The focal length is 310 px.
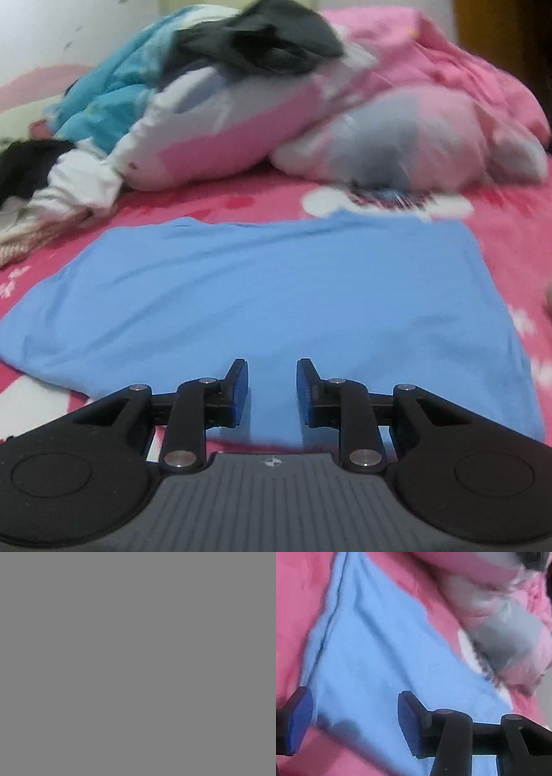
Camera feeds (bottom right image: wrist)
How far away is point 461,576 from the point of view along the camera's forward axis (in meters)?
0.59

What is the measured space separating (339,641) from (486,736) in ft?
0.49

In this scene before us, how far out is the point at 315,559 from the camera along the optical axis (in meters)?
0.27

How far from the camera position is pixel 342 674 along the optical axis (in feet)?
0.67

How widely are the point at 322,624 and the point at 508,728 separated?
0.16 meters

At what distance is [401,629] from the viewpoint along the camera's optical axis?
1.134ft

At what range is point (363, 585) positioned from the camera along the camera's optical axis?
316mm

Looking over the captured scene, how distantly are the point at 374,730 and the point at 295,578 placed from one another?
0.420 ft

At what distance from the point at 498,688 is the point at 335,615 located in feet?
1.63

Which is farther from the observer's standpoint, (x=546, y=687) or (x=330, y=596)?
(x=546, y=687)

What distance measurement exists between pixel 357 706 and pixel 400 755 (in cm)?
4.6

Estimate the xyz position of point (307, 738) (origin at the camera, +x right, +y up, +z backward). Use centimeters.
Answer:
(-5.3, -3.9, -15.2)

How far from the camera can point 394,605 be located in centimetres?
36.6

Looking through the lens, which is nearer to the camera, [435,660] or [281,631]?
[281,631]

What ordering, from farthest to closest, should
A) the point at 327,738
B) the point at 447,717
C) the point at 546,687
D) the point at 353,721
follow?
the point at 546,687
the point at 353,721
the point at 327,738
the point at 447,717

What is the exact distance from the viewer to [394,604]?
0.36 meters

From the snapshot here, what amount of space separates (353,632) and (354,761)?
0.11 m

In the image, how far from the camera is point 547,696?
78.68 inches

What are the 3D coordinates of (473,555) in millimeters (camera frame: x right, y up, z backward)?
(110, 188, -530)

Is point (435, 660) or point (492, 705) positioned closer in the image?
point (435, 660)

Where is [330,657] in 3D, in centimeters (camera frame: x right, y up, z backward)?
(-5.4, 0.4, -20.0)

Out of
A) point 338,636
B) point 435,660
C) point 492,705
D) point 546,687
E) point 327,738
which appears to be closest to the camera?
point 327,738

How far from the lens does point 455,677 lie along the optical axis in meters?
0.43
